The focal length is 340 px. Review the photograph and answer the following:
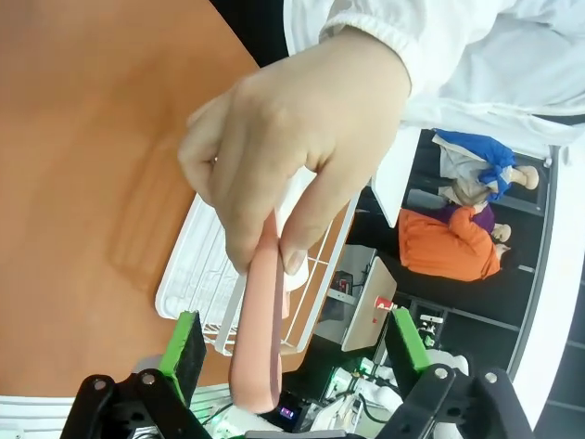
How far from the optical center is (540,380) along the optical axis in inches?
128.92

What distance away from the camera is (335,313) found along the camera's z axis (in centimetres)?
246.3

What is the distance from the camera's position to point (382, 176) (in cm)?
124.9

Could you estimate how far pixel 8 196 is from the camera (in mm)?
251

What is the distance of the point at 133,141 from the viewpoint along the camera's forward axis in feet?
1.238

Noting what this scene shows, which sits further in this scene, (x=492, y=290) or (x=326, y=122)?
(x=492, y=290)

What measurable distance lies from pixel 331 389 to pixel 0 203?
1.945 metres

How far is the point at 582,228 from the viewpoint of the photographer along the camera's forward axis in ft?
11.302

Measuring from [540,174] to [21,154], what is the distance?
5601mm

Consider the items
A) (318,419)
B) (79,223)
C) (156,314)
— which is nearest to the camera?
(79,223)

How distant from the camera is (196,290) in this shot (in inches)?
20.74

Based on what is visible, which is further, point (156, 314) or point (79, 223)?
point (156, 314)

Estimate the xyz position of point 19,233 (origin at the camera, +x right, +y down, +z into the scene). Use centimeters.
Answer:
(-28.5, 1.3, 27.0)

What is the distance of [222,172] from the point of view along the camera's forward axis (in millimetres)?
197

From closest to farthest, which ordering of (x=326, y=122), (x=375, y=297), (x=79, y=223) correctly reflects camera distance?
1. (x=326, y=122)
2. (x=79, y=223)
3. (x=375, y=297)

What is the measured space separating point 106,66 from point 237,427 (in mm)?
935

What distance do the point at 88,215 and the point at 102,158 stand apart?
6.9cm

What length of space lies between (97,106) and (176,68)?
0.128m

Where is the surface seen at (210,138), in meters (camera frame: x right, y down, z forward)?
(-0.052, -0.051, 0.206)

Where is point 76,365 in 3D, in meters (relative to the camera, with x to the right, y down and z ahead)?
(-0.287, 0.192, 0.352)

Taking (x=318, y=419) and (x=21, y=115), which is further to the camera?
(x=318, y=419)

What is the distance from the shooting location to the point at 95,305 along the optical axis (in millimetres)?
374

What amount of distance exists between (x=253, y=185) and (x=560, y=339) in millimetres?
5073
